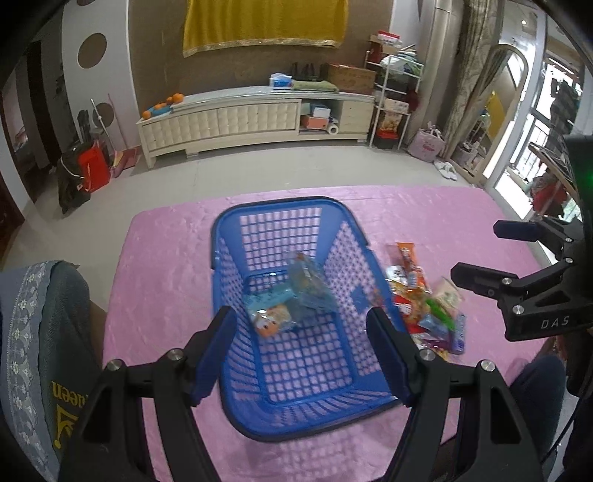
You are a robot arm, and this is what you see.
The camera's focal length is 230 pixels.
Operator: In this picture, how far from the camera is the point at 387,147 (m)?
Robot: Close to 1.690 metres.
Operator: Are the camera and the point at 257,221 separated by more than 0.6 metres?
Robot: No.
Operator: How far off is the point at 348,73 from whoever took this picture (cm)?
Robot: It's 125.6 centimetres away.
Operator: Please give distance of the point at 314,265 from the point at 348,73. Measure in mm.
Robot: It comes to 1612 millimetres.
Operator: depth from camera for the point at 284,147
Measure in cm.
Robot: Its depth is about 154.9 centimetres.
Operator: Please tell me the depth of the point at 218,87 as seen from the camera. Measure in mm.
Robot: Somewhere near 1350 millimetres.
